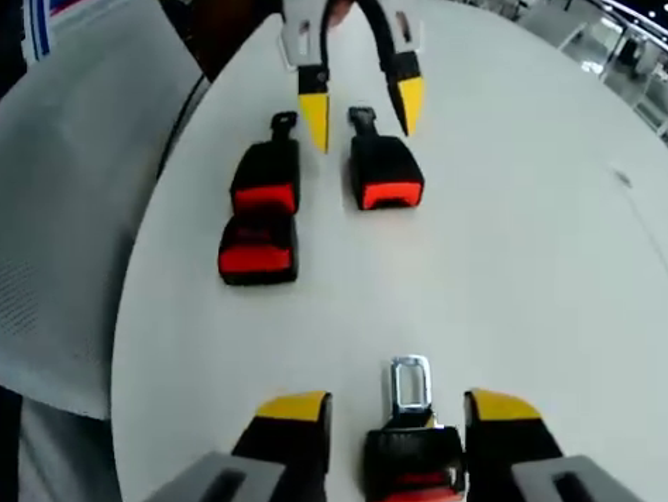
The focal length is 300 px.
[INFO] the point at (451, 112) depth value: 32.2 cm
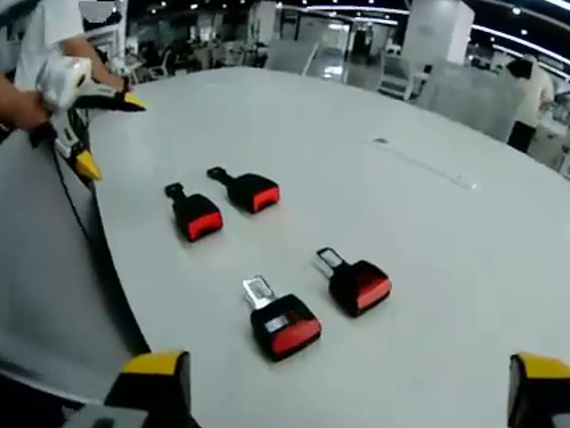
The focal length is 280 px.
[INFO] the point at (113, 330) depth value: 23.1 cm
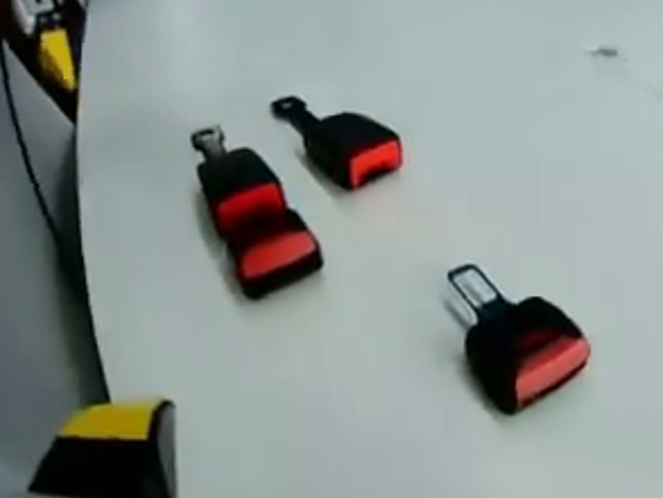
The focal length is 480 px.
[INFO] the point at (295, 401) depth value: 22.8 cm
